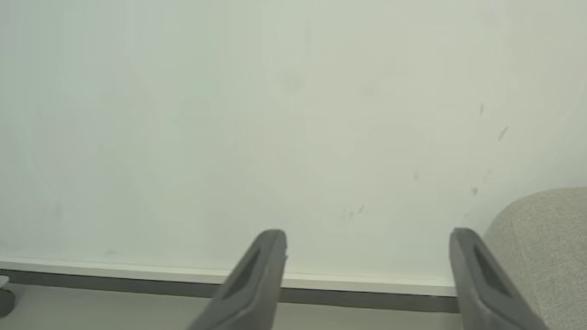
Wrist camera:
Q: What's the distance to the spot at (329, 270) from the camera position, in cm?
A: 73.2
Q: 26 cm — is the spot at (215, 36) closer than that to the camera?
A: no
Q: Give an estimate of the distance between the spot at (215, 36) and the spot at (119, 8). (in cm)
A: 14.2
